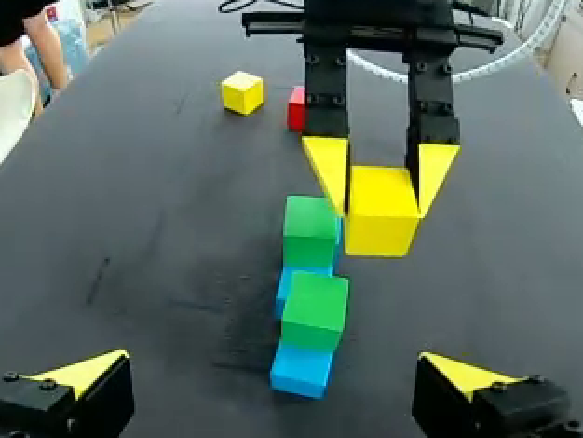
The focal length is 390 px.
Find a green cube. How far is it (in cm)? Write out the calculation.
Position in the image: (317, 301)
Edges: (309, 349), (320, 275)
Apparent size = sqrt((320 - 309)**2 + (349 - 275)**2) = 75 px
True size ~ 4.0 cm
Distance = focal length * true size / apparent size = 390 * 4.0 / 75 = 20.8 cm
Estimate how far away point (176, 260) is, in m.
0.279
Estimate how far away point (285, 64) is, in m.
0.459
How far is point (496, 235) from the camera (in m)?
0.288
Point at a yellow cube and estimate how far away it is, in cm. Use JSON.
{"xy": [243, 94], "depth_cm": 36.7}
